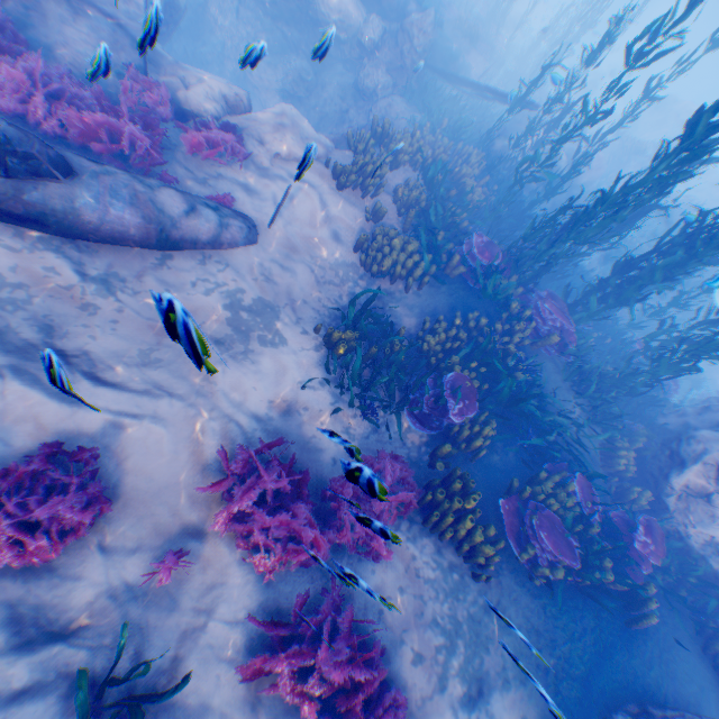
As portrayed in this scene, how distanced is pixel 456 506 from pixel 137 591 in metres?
4.45

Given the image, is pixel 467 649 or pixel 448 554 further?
pixel 448 554

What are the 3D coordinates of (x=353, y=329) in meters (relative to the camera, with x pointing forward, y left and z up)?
(7.29, 0.13, 0.60)

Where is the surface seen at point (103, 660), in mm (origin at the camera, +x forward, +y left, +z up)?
(3793, 2697, -3171)

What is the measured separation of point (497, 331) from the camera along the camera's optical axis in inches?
328

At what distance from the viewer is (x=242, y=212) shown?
7.39 metres

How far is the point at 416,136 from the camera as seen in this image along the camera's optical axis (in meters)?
10.5

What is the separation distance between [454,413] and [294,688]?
457 cm

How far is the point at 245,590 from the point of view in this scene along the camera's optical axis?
15.0ft

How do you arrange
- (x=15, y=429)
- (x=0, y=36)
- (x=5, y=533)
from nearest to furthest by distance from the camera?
(x=5, y=533)
(x=15, y=429)
(x=0, y=36)

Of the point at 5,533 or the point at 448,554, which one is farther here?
the point at 448,554

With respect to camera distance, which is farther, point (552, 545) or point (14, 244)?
point (552, 545)

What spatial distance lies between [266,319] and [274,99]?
14.2 metres

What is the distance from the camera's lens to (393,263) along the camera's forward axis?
838 cm

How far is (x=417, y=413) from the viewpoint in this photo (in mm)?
7000

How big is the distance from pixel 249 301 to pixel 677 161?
8.27m

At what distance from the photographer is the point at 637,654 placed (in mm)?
5934

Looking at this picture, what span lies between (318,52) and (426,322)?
16.8ft

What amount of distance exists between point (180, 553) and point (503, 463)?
5.96 m

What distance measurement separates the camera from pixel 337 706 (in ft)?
13.9

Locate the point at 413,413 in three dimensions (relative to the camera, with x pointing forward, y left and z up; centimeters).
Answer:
(689, -104, -104)

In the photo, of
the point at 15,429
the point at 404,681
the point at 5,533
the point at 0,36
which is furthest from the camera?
the point at 0,36

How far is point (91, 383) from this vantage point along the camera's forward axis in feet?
16.0
